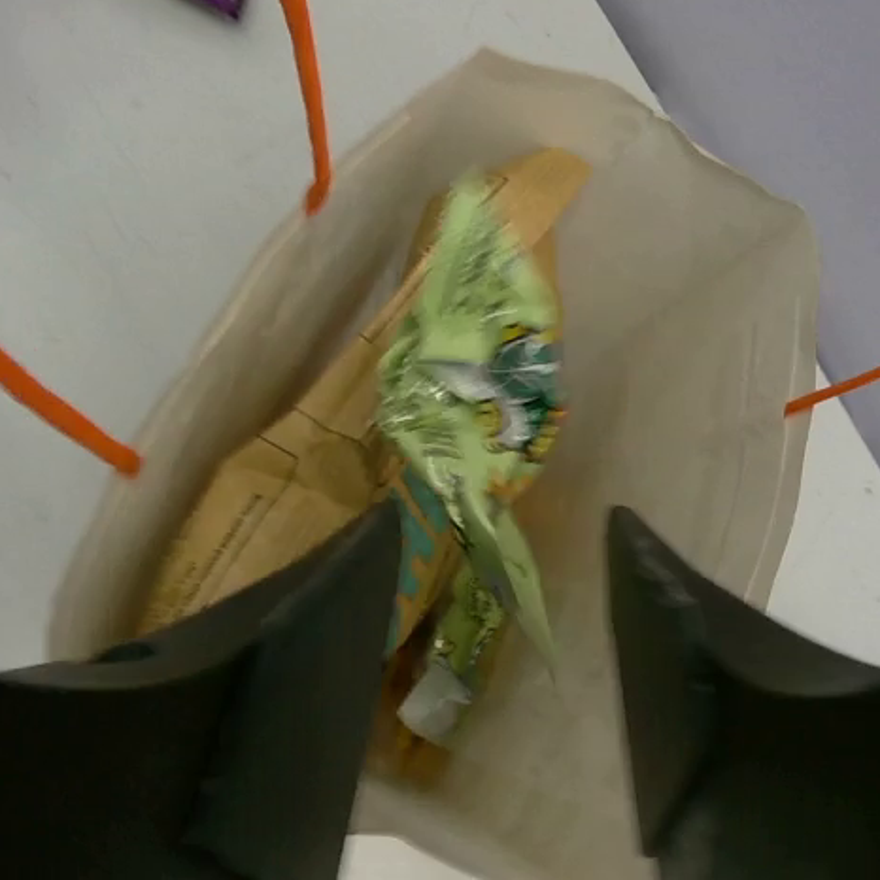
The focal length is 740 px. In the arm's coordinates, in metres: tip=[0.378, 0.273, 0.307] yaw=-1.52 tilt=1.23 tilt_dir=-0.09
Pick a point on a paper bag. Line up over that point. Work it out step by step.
Paper bag: at (722, 352)
Going straight down, the gripper lands at: (322, 616)
Error right in the picture ≈ 0.103 m
Error up in the picture ≈ 0.081 m
Picture right, in the arm's axes = (cos(yaw), sin(yaw)) = (cos(-1.52), sin(-1.52)) = (0.051, -0.999)
Picture up, in the arm's axes = (-sin(yaw), cos(yaw)) = (0.999, 0.051)
Move = error right · picture right + error up · picture up = 0.103 · (0.051, -0.999) + 0.081 · (0.999, 0.051) = (0.086, -0.099) m
Goal = tip + move = (0.378, 0.273) + (0.086, -0.099) = (0.464, 0.174) m
Distance to move = √(0.086² + (-0.099)²) = 0.131 m
Lined up before moving (within 0.02 m)? 0.131 ≥ 0.02, so no
